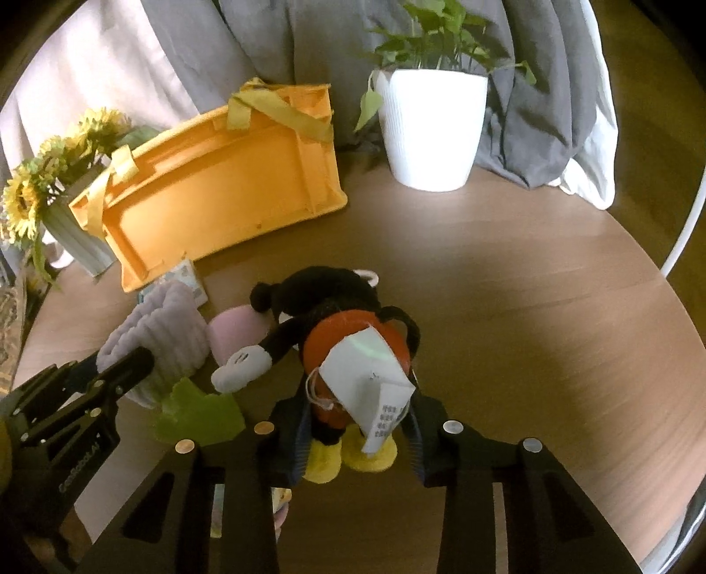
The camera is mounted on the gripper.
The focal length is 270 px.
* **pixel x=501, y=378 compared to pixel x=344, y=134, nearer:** Pixel x=501, y=378
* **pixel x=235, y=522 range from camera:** 4 centimetres
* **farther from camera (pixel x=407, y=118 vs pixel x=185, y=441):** Pixel x=407, y=118
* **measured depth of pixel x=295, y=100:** 17 centimetres
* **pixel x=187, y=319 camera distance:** 15 centimetres
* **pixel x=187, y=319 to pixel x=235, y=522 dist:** 14 centimetres
